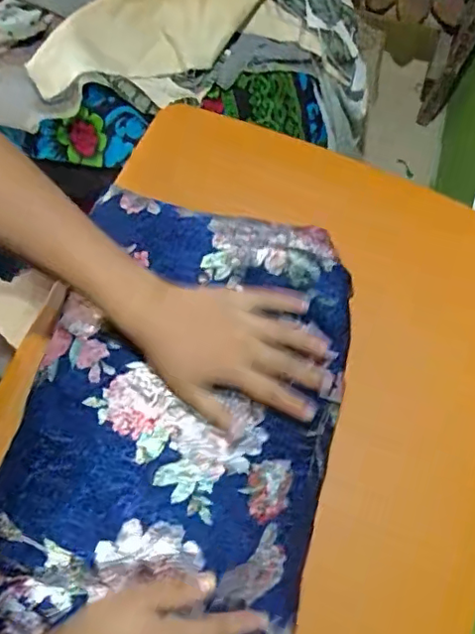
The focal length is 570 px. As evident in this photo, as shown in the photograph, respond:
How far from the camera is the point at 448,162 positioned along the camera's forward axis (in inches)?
60.79

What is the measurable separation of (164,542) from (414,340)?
479 mm

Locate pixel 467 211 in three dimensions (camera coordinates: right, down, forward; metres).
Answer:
(0.267, -0.122, 0.650)

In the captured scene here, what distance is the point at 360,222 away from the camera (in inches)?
28.05

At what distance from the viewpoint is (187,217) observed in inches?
19.44

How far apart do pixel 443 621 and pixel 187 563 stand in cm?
47.2

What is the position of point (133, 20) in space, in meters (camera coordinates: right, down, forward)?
(-0.139, -0.396, 0.749)

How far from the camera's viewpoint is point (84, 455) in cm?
42.8

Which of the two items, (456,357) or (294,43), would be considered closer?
(456,357)

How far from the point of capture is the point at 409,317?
765mm

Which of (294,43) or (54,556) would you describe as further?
(294,43)

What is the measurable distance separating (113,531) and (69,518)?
3.3 cm

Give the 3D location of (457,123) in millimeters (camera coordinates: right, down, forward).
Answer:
(573, -504, 1451)

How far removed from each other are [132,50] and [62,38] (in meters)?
0.09

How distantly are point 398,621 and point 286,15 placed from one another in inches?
33.44

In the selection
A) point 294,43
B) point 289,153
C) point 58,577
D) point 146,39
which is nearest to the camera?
point 58,577

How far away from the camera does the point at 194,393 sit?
427 mm

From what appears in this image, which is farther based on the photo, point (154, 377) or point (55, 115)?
point (55, 115)

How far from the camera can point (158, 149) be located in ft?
2.47

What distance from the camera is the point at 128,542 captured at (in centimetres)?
41.4

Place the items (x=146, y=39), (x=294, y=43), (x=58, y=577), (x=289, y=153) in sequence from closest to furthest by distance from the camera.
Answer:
1. (x=58, y=577)
2. (x=289, y=153)
3. (x=146, y=39)
4. (x=294, y=43)

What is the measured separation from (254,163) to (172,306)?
1.129 feet

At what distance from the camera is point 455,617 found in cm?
71.9
